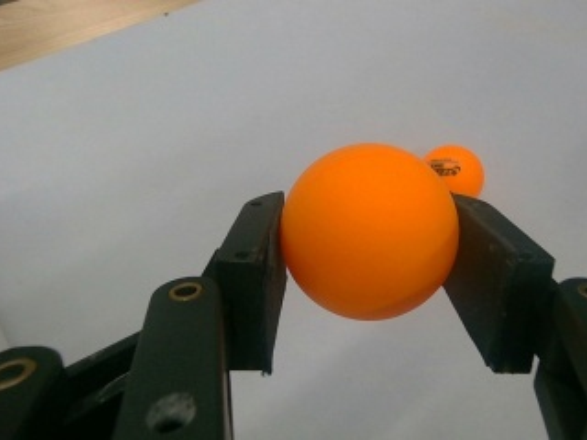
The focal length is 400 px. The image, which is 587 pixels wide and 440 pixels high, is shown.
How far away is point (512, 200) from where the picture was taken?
25.8 cm

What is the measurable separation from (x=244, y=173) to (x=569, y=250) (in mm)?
214

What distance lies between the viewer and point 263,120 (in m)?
0.278

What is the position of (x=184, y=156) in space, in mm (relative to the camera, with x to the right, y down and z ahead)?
(-69, -40, 259)

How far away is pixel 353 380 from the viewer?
0.646 feet

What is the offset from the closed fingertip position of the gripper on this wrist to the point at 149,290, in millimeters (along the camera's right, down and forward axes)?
(-93, 35, 105)

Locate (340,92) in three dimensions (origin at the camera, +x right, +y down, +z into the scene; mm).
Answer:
(35, -95, 296)

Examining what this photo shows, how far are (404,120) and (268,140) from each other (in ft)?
0.332

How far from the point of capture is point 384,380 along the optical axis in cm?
19.8

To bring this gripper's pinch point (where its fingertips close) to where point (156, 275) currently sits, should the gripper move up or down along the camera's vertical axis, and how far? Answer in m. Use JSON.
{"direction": "down", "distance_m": 0.028}

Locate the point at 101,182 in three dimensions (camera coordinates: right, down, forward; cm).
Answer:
(-11.4, -2.3, 24.7)

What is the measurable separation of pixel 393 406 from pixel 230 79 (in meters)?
0.239

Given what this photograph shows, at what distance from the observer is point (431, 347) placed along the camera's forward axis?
0.679 feet

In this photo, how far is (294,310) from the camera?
0.213 m

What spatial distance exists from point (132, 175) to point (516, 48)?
33.3 cm

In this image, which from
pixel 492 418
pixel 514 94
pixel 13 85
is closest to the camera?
pixel 492 418

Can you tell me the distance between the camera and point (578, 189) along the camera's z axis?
0.266 meters

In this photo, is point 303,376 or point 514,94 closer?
point 303,376

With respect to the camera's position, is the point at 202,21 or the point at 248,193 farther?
the point at 202,21

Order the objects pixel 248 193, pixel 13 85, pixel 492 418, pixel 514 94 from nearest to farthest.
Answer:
pixel 492 418, pixel 248 193, pixel 13 85, pixel 514 94

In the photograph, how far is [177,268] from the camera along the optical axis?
0.222 metres

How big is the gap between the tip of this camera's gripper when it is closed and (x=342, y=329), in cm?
11.4

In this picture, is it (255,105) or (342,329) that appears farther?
(255,105)

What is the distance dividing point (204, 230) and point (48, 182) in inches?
3.86

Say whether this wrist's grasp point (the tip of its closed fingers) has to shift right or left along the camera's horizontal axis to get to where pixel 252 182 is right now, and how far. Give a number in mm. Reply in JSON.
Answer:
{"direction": "left", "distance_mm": 44}

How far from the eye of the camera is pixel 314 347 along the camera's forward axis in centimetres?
20.4

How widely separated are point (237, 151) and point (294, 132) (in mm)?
41
